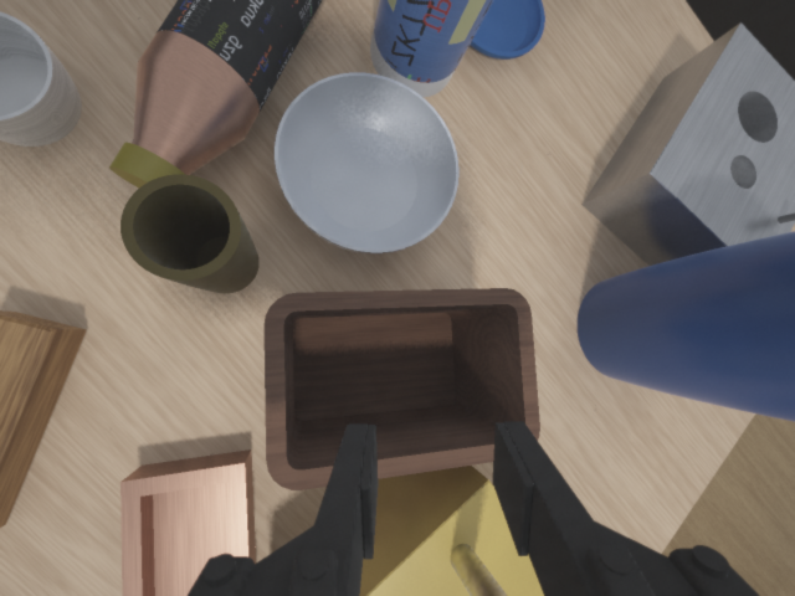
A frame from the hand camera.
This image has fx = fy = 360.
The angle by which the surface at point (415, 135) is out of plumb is 49 deg.
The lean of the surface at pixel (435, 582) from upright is 90 deg.
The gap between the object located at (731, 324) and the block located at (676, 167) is 1.4cm.
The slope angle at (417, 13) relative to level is 90 deg.
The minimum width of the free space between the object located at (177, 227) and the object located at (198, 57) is 1.1cm.
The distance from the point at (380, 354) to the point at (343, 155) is 12.2cm.
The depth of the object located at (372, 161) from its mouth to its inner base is 2.4cm.
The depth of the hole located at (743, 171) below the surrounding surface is 0.9cm.
